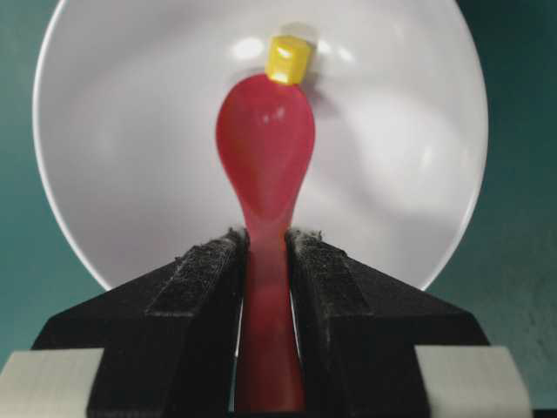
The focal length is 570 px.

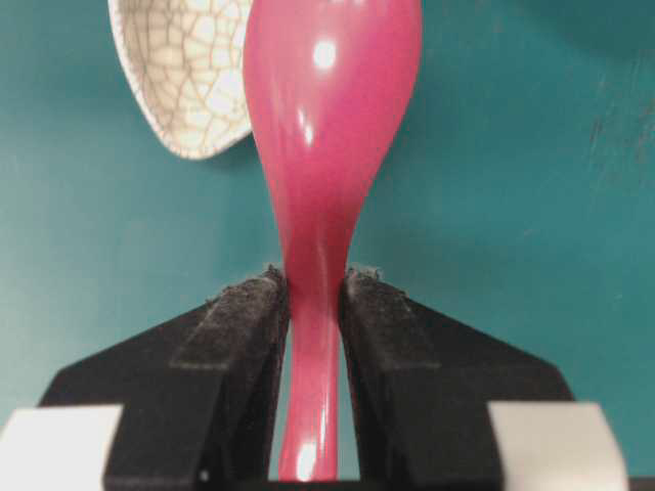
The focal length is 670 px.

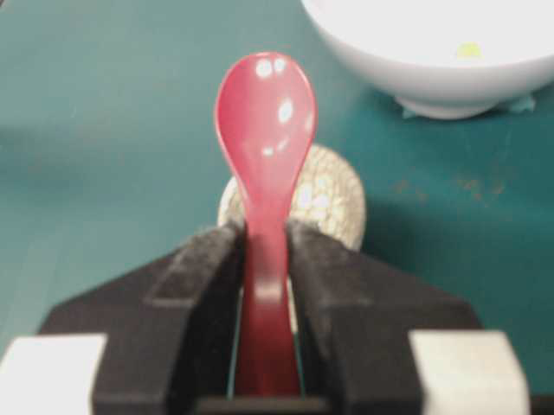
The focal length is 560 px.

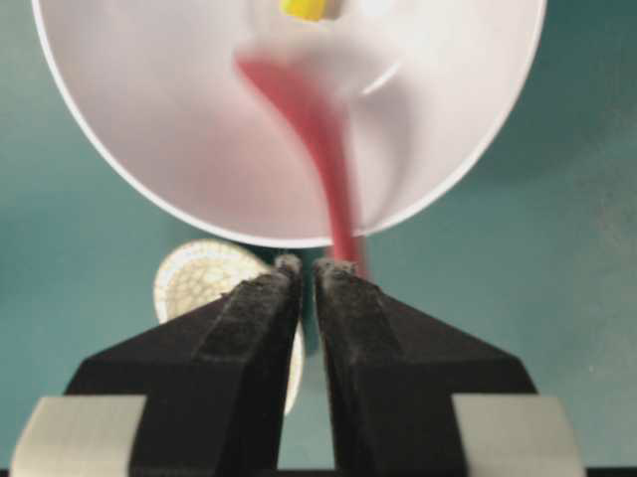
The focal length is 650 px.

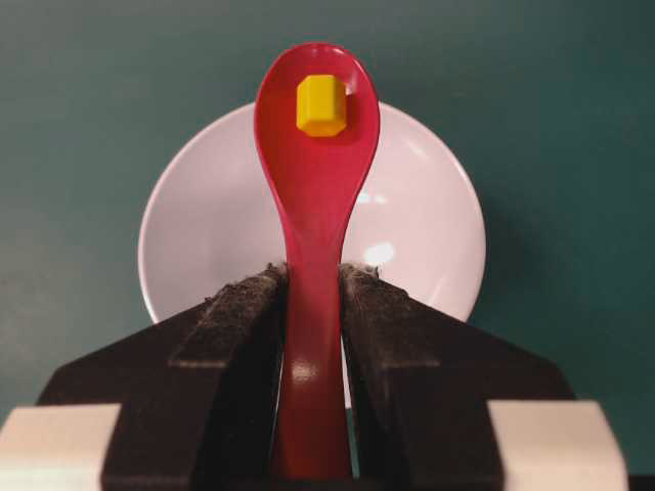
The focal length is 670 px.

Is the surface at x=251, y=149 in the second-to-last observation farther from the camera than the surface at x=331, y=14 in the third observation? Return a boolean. False
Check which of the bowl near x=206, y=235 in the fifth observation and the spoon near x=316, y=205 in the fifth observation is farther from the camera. The bowl
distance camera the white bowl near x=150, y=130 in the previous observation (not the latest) 22.4 centimeters
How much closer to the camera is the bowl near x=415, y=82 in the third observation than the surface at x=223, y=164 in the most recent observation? 9.7 centimeters
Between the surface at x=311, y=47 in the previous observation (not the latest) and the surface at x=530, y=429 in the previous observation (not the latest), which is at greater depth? The surface at x=311, y=47 in the previous observation (not the latest)
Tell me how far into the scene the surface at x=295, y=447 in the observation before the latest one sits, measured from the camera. 34.1 centimeters
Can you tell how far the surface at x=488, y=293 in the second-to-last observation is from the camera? 27.6 centimeters
